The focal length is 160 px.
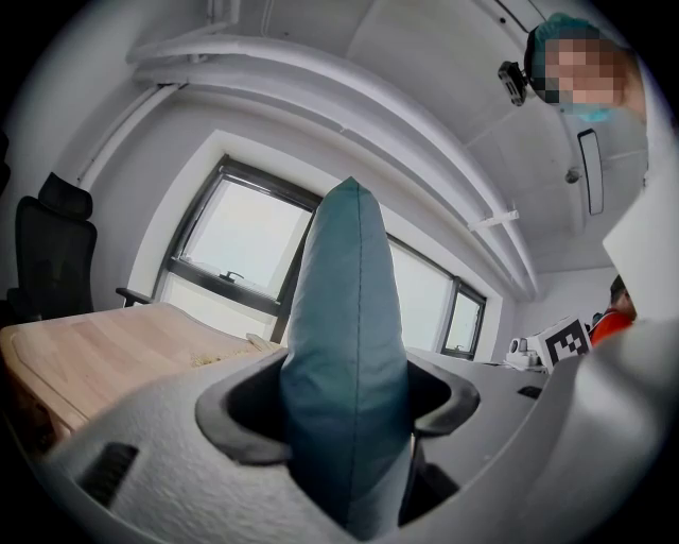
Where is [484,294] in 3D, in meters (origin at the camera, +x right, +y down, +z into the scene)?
(2.121, 0.360, 1.865)

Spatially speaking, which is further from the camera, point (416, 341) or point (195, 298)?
point (416, 341)

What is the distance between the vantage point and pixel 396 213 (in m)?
1.080

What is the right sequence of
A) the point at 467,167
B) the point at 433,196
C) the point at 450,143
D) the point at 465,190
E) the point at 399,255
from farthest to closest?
the point at 399,255 → the point at 433,196 → the point at 465,190 → the point at 467,167 → the point at 450,143

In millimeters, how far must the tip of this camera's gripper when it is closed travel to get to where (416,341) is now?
1753

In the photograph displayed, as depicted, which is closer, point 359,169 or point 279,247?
point 359,169

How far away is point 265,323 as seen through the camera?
41.11 inches

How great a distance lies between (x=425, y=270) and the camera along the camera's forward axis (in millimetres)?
1623

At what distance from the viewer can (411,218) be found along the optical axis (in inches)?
44.37

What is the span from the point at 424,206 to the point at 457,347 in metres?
1.857

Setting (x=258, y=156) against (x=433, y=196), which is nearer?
(x=258, y=156)

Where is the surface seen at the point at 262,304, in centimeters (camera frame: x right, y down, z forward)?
(-51.9, 23.1, 101.0)

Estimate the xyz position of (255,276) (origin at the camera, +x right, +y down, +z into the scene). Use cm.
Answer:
(-60.2, 4.6, 106.9)

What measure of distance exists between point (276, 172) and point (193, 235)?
77.0cm

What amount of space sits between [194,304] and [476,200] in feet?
6.983

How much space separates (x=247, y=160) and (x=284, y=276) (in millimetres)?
946

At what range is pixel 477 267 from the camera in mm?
1459

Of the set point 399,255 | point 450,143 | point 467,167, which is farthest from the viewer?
point 399,255

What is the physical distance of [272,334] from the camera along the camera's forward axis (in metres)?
0.974

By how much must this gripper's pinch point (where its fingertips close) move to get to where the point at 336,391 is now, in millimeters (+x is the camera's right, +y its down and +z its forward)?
(-9, 3, -45)

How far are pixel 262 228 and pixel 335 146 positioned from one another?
793 mm

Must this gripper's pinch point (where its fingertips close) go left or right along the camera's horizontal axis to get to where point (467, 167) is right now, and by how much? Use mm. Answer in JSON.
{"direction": "right", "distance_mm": 765}

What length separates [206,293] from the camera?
0.920 metres

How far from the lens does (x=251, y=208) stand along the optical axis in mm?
1081

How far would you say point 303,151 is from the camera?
0.881 meters

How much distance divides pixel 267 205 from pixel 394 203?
37.17 inches

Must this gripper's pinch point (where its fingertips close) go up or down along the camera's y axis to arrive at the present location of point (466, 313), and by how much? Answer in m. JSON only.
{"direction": "down", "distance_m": 0.548}
